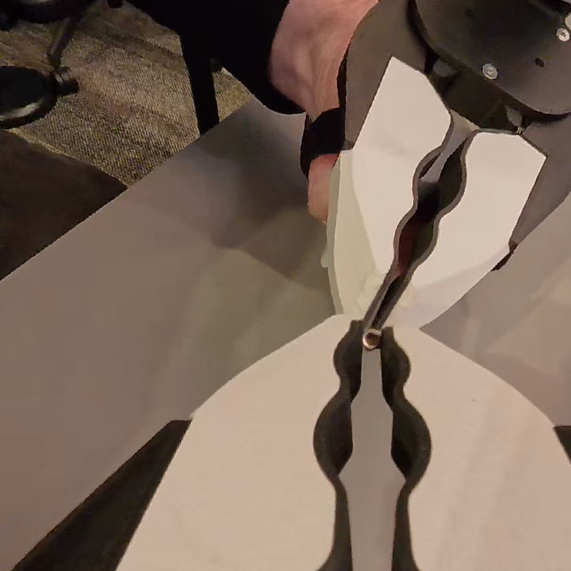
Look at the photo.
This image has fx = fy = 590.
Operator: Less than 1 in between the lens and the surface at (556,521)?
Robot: No
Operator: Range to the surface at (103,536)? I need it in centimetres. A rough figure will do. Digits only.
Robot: 8
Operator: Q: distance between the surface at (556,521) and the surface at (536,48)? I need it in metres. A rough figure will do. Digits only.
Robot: 0.19
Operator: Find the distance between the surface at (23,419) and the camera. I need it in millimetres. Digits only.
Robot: 266
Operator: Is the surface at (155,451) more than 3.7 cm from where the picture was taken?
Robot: Yes
